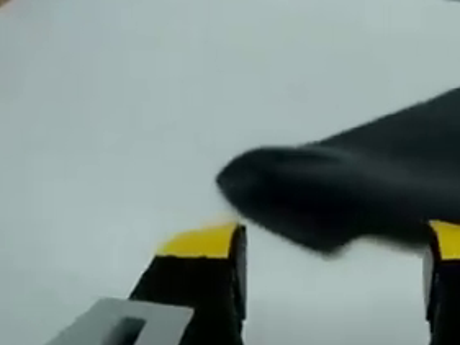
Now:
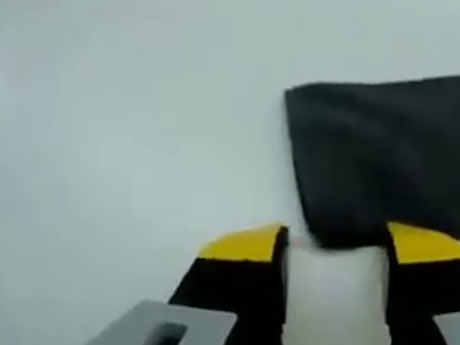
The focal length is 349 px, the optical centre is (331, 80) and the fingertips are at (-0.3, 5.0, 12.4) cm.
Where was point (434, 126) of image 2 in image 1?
[348, 169]
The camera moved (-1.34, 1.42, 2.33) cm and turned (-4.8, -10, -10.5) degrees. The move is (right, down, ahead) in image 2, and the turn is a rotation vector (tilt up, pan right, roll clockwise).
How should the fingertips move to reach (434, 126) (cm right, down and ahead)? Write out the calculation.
Same point in image 1: (348, 169)
Lens distortion: too large to triangulate
Depth ~ 15.9 cm
Right of the camera ~ 4.9 cm
Down from the camera ~ 2.2 cm
Offset = (right, down, depth) - fingertips = (4.9, 2.2, 15.9) - (-0.3, 5.0, 12.4) = (5.2, -2.8, 3.5) cm
Between the fingers? no
